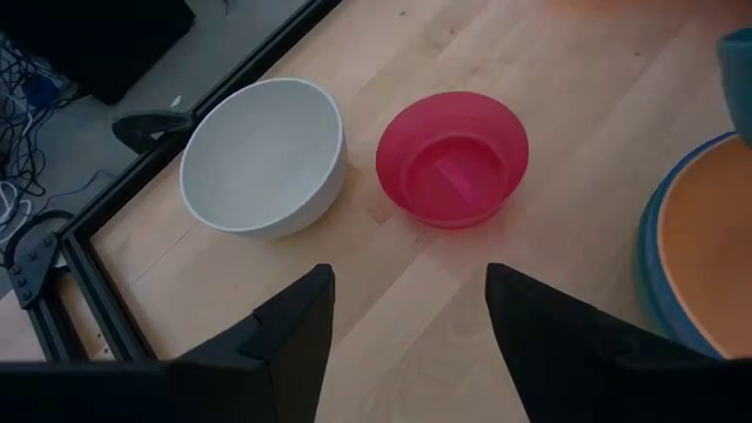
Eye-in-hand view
In image coordinates, the small red bowl located at [452, 146] lies on the following side of the gripper: right.
Since the small red bowl located at [452, 146] won't move, the white bowl located at [264, 156] must go to the right in the image to meet it.
